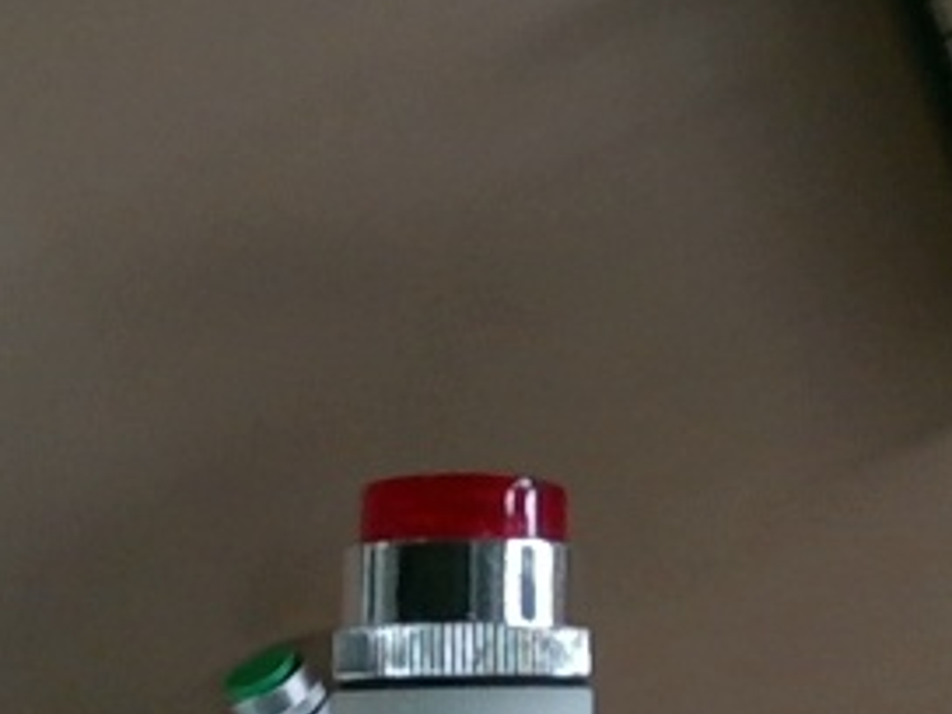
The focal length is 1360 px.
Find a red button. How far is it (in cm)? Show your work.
Position in the image: (418, 505)
Edges: (362, 507), (565, 507)
Apparent size = 565 - 362 = 203 px
True size ~ 2.4 cm
Depth = focal length * true size / apparent size = 1360 * 2.4 / 203 = 16.1 cm
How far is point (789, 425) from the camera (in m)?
0.431
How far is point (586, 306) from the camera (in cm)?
41.7
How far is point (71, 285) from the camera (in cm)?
40.9
